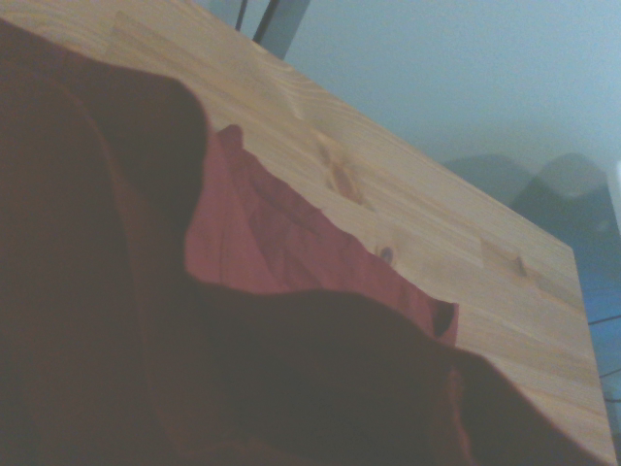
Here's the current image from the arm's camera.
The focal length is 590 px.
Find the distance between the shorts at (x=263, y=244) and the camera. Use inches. ~13.4 inches
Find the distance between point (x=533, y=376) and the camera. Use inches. ~20.2 inches
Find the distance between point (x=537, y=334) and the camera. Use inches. ~21.4 inches
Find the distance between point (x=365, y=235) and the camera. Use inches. ~16.6 inches
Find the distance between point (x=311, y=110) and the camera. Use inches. ~16.9 inches
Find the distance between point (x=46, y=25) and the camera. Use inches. ~11.8 inches
